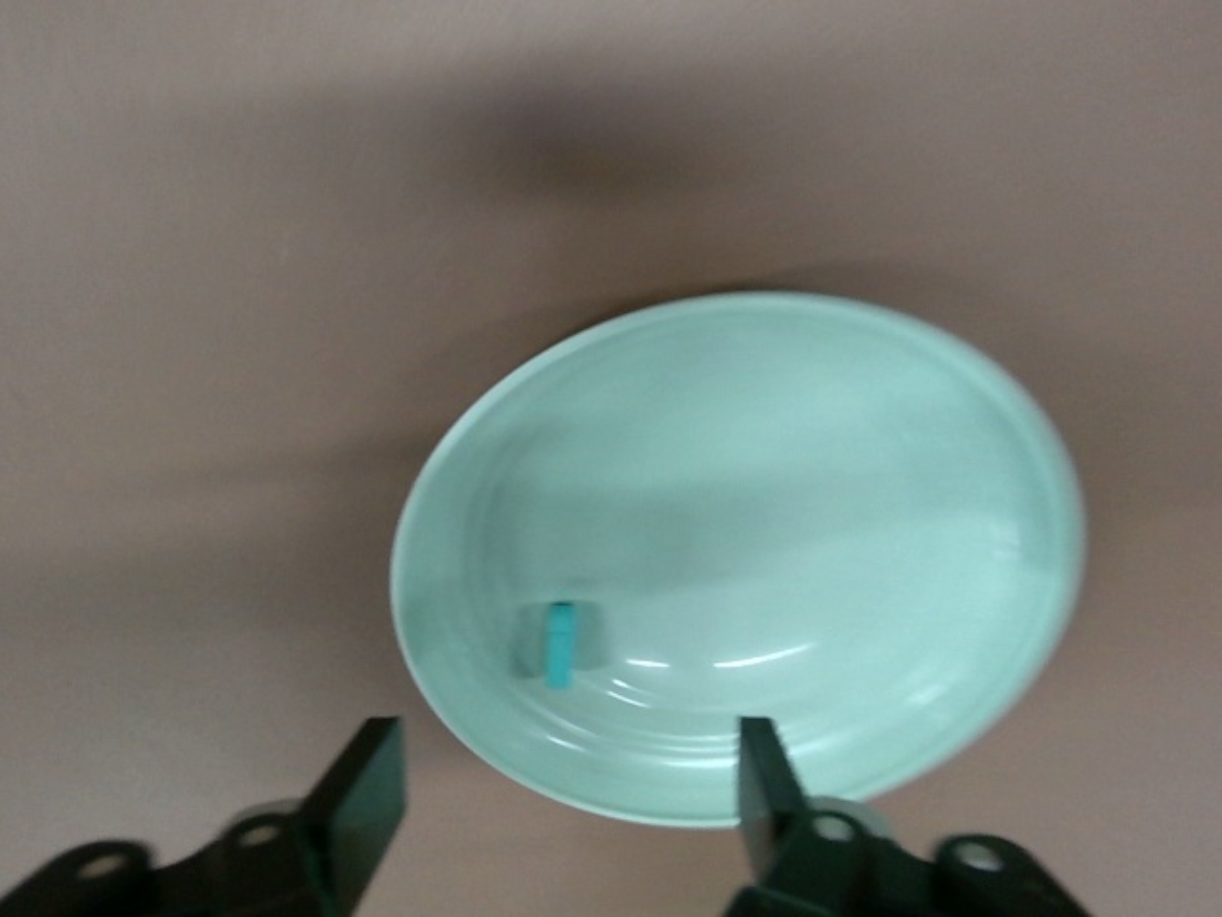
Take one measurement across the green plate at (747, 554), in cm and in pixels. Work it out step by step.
Physical size: about 19.5 cm
Edges: (393, 625), (1077, 490)
Size in pixels = sqrt((1077 - 393)^2 + (625 - 490)^2) = 697 px
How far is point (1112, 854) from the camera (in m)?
0.326
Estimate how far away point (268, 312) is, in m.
0.200
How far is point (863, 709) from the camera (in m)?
0.260
